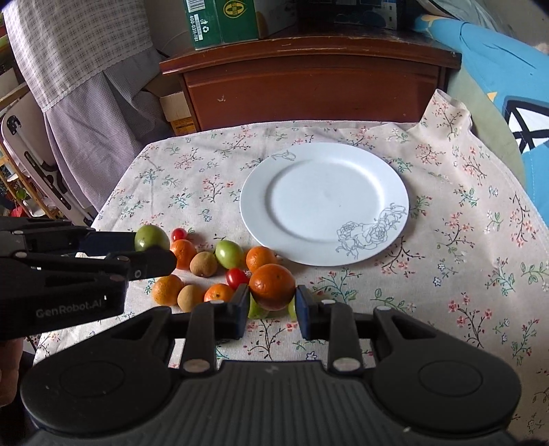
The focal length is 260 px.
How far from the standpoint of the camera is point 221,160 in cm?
39.0

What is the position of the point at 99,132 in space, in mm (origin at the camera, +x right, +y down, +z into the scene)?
(-435, -249, 503)

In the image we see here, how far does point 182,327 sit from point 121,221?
0.322 m

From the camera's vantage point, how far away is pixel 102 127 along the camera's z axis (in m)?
0.497

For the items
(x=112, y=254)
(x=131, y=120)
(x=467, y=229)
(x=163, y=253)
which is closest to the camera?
(x=112, y=254)

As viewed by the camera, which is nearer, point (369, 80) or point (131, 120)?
point (369, 80)

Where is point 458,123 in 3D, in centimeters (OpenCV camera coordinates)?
(27.8, -15.9, 27.8)

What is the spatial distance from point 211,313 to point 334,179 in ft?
0.896

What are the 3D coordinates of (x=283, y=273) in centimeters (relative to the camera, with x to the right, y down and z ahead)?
(0.7, 2.4, 14.1)

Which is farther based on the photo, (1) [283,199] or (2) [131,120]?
(2) [131,120]

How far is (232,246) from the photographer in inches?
10.08

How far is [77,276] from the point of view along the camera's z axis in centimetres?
8.8

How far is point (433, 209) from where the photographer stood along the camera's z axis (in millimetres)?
274

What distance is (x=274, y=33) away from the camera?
0.334 metres

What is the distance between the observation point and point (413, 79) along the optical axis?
30.5cm

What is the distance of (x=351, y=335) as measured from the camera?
0.236ft

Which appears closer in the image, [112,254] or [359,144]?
[112,254]

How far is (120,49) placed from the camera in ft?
1.358

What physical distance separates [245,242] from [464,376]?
253 mm

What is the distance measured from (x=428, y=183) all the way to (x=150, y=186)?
0.421 meters

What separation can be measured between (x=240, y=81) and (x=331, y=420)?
0.436m

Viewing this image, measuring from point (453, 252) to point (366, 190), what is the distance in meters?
0.132

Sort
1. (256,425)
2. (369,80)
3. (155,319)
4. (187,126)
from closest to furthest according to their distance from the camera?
(256,425) → (155,319) → (369,80) → (187,126)
